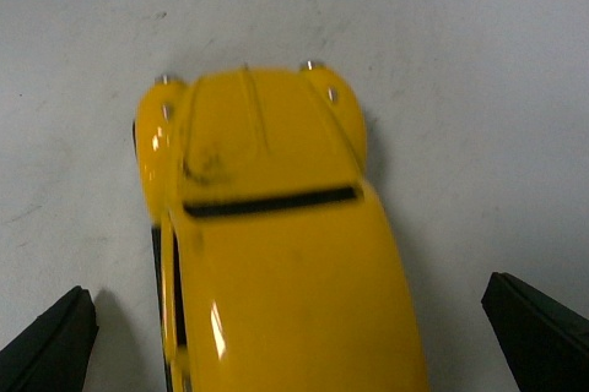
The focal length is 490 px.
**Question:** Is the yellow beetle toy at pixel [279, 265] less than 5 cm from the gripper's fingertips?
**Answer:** Yes.

